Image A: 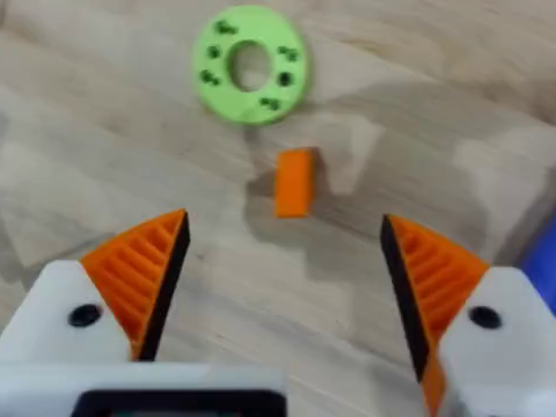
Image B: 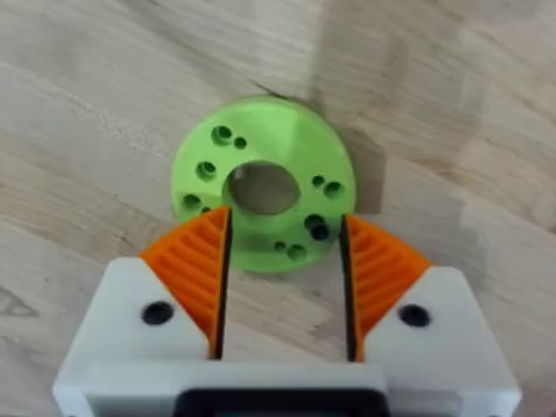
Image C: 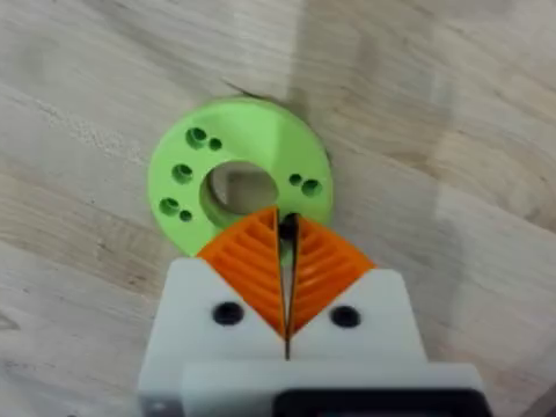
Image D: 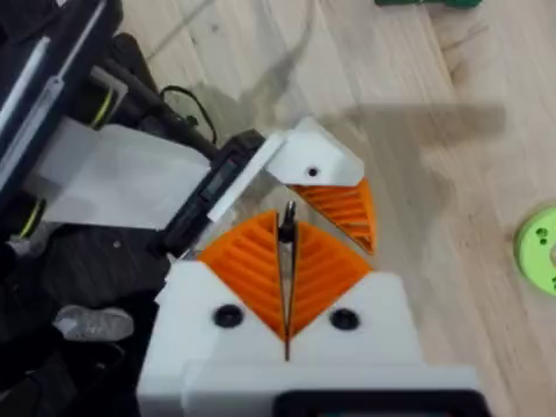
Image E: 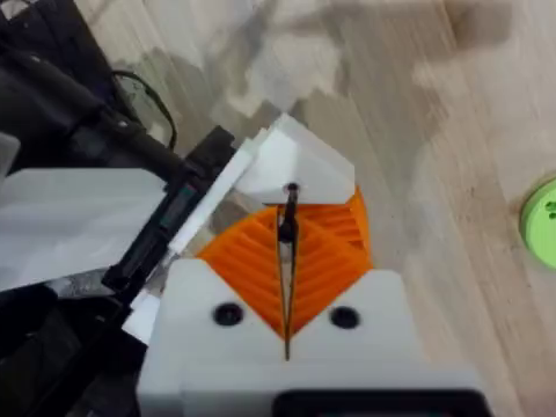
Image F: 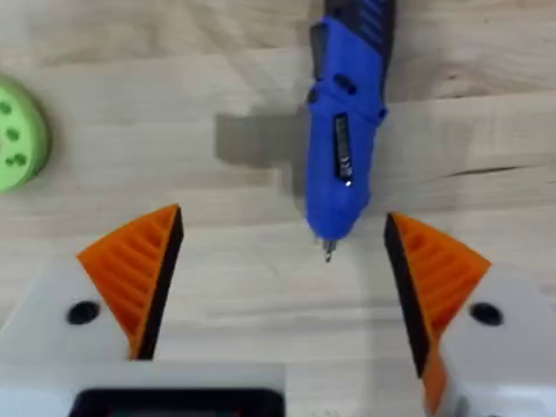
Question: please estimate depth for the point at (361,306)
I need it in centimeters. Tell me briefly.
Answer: Looks like 38.4 centimeters.

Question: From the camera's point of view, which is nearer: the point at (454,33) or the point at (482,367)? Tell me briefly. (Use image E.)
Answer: Looks like the point at (454,33).

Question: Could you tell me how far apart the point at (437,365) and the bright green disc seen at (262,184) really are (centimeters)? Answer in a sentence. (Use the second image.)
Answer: I'd say 12.8 centimeters.

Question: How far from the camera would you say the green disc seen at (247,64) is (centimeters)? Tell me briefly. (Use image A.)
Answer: Roughly 33.6 centimeters from the viewpoint.

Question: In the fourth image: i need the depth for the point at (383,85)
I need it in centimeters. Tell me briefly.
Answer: Maybe 42.1 centimeters.

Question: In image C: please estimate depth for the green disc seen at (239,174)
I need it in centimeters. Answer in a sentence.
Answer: I'd say 21.6 centimeters.

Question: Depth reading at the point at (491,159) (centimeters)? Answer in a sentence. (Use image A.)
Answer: I'd estimate 32.6 centimeters.

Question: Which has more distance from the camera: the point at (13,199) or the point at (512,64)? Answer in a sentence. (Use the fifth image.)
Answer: I think the point at (512,64).

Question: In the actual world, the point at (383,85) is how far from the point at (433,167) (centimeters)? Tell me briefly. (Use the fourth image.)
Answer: Roughly 9.7 centimeters in a straight line.

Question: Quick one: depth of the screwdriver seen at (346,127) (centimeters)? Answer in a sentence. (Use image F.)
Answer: The depth is 28.2 centimeters.

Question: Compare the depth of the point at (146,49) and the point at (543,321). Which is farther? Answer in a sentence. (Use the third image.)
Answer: The farther one is the point at (543,321).

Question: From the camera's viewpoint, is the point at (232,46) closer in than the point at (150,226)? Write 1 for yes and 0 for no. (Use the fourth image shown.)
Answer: 0

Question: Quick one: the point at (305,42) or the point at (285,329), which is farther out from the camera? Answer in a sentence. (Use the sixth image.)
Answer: It would be the point at (285,329).

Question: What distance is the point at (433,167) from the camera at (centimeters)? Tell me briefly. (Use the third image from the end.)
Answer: Looks like 42.7 centimeters.

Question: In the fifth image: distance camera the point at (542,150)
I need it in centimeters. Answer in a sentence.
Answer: It's 36.5 centimeters away.

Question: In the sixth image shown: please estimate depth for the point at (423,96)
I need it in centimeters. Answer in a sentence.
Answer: Its depth is about 31.6 centimeters.

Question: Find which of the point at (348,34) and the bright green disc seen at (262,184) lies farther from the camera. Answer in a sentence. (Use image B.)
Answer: The bright green disc seen at (262,184) is further away.

